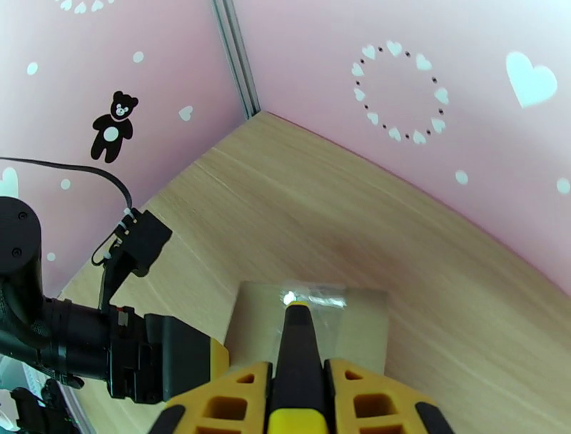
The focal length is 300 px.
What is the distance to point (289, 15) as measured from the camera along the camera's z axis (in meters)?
0.42

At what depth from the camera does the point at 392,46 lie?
34.0cm

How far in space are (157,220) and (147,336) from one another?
0.328 feet

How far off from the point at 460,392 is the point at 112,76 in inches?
29.74

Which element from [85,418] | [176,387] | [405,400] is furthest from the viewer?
[85,418]

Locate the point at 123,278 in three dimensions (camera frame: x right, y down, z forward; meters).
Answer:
(-0.139, 0.044, 0.210)

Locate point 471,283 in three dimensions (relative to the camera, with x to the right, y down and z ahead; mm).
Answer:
(265, 89, 382)

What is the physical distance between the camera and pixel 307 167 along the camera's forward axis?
0.55 metres

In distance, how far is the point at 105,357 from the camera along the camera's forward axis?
16.0 centimetres

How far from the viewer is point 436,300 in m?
0.38

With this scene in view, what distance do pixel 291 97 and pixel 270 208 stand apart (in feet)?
0.82

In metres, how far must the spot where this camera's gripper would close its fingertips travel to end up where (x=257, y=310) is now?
0.15

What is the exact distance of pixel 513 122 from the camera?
27.7cm

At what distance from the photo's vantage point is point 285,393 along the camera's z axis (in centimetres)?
6.6

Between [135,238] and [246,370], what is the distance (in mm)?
175

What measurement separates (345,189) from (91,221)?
0.53 metres

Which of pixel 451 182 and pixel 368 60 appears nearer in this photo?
pixel 368 60

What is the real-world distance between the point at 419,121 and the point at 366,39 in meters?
0.15

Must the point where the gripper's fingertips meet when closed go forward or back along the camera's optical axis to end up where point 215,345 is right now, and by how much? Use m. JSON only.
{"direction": "forward", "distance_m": 0.102}

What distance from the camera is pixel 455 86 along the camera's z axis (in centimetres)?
31.5

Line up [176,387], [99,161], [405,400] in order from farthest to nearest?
[99,161] → [176,387] → [405,400]

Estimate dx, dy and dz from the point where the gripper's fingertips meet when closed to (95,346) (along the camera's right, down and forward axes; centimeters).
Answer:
(-14.0, 3.6, 6.7)

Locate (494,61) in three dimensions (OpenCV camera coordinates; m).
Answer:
(0.234, -0.188, 0.244)

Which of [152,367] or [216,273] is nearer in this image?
[152,367]

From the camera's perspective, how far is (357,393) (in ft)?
0.22

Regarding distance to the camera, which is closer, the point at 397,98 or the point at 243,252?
the point at 397,98

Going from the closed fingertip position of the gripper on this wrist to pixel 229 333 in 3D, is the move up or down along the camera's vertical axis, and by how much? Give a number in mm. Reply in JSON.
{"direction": "down", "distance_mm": 41}
